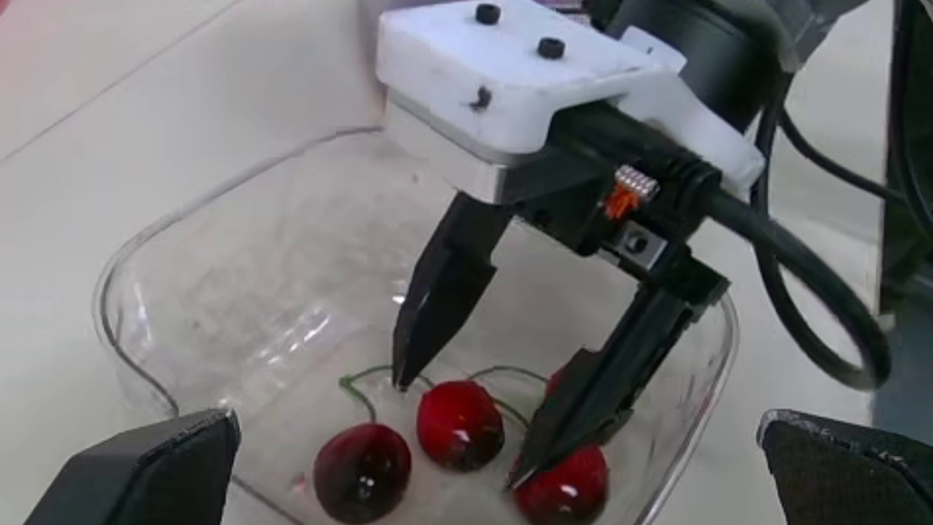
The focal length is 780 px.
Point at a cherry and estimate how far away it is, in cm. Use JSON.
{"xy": [458, 415], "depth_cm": 24.9}
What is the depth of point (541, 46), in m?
0.150
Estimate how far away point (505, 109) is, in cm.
14.3
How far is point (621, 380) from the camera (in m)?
0.207
